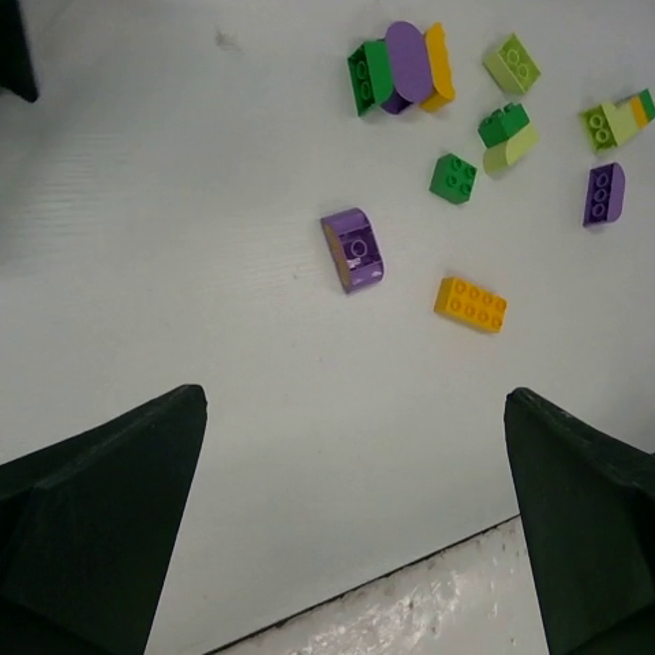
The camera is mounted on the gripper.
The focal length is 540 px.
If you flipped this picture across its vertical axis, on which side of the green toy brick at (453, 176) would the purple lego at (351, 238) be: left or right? Right.
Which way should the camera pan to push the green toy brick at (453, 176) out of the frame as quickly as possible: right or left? Left.
